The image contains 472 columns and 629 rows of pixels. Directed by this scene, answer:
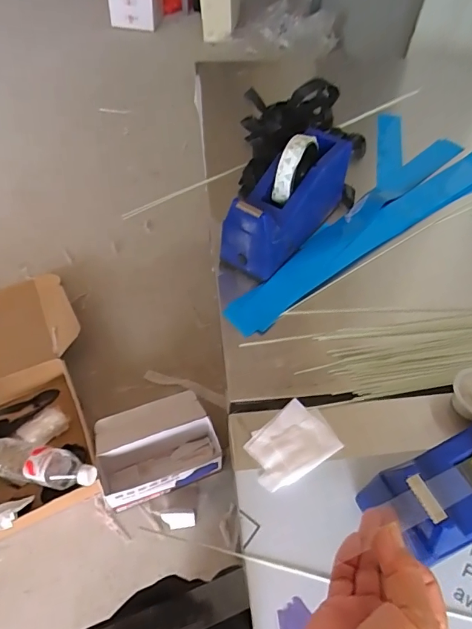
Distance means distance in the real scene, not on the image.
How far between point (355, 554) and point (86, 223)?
1144 mm

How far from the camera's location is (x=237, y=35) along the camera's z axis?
6.286ft

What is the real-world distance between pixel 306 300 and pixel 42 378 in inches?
25.25

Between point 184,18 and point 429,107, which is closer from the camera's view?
point 429,107

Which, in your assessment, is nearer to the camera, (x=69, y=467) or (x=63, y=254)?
(x=69, y=467)

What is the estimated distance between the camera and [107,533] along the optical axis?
0.771 m

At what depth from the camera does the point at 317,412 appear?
435 mm

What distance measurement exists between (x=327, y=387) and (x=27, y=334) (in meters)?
0.803

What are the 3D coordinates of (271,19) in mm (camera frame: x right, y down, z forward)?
(158, -1314, 1951)

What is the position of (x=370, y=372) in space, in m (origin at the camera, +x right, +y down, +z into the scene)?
(0.142, 0.061, 0.465)

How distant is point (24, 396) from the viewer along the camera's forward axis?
2.995 ft

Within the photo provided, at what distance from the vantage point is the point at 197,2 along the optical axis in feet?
6.696

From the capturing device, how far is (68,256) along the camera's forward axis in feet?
3.881

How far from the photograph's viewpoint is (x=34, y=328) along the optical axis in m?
1.020

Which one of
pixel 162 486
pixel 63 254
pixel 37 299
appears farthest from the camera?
pixel 63 254

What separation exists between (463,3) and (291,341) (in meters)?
1.068

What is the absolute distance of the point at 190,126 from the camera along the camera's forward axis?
5.040 ft

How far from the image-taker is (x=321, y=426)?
0.421 metres

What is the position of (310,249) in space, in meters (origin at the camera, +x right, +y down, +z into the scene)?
(0.097, -0.085, 0.572)

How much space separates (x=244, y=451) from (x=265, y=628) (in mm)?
136

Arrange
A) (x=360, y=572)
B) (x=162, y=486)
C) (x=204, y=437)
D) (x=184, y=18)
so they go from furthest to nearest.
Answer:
(x=184, y=18) → (x=204, y=437) → (x=162, y=486) → (x=360, y=572)

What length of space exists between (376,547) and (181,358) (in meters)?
0.765
